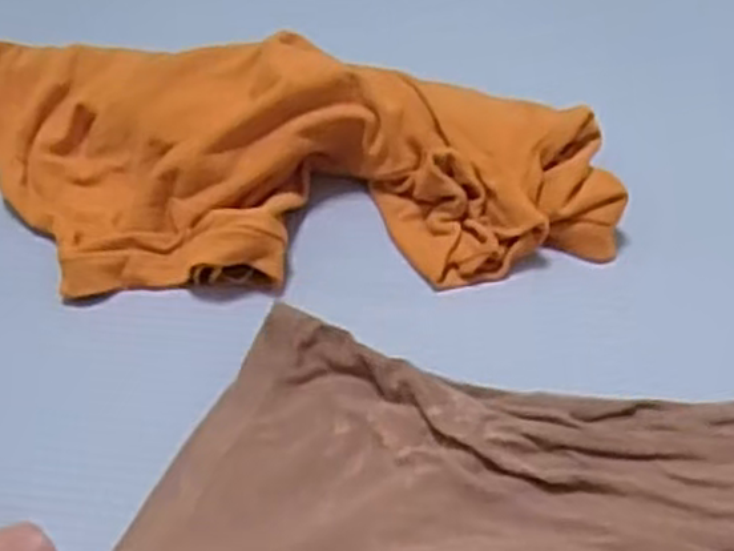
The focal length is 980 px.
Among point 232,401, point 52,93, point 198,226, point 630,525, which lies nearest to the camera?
point 630,525

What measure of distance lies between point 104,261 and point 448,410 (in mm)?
207

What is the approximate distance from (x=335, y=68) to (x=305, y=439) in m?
0.209

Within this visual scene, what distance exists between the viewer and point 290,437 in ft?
1.451

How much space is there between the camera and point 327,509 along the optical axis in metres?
0.417

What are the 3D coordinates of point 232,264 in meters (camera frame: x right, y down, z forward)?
(-0.070, -0.006, 0.509)

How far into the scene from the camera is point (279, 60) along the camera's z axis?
1.765ft

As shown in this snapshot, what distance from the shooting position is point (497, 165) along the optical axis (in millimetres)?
521

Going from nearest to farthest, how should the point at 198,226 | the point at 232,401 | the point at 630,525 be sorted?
the point at 630,525 < the point at 232,401 < the point at 198,226

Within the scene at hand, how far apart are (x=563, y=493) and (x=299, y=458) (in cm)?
11.4

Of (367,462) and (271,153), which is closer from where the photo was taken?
(367,462)

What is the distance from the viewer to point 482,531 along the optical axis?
1.320ft

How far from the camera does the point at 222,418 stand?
453mm

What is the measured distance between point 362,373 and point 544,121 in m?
0.178

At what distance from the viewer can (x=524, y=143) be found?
0.524 meters

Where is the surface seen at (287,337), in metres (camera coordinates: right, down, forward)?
(-0.037, 0.029, 0.462)

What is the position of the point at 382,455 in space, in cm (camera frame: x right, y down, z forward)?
(0.7, 8.0, 43.6)

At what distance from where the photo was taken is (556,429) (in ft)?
1.409

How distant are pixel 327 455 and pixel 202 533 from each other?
65mm

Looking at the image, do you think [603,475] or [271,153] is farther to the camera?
[271,153]

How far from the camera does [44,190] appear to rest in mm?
570

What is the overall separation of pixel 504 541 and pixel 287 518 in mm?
90
